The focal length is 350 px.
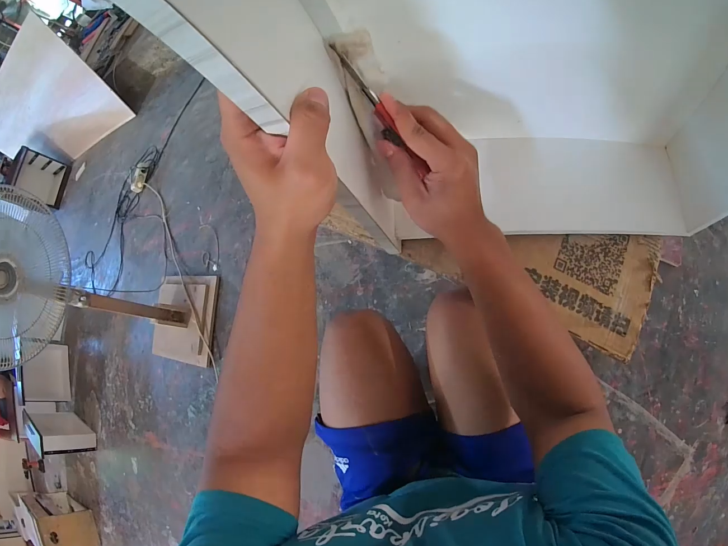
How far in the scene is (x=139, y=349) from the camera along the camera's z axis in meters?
1.24

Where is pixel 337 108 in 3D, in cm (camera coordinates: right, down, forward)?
(-2.1, -14.8, 28.3)

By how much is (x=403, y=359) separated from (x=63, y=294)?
0.83 m

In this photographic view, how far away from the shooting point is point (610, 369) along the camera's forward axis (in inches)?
25.63

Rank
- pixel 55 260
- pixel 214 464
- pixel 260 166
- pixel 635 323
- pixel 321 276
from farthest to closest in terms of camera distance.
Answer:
pixel 321 276
pixel 55 260
pixel 635 323
pixel 214 464
pixel 260 166

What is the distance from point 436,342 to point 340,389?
0.17 m

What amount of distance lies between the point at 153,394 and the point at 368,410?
113.5cm

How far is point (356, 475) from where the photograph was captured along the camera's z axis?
0.50 meters

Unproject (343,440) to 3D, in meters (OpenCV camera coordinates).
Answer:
(-0.031, 0.271, 0.513)

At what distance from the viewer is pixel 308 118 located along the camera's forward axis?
0.18m

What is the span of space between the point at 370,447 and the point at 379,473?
48mm

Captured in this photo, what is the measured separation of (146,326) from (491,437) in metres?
1.38

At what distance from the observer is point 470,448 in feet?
1.58

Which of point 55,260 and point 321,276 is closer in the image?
point 55,260

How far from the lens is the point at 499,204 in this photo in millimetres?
437

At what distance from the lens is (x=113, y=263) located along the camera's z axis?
1.44 meters

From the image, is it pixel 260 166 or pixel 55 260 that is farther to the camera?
pixel 55 260

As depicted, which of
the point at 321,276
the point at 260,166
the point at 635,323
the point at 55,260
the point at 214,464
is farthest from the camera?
the point at 321,276

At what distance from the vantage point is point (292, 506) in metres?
0.28

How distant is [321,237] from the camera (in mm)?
1034

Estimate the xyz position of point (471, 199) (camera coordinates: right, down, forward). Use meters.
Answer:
(0.097, -0.067, 0.298)

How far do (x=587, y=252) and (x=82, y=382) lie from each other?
231.7 centimetres
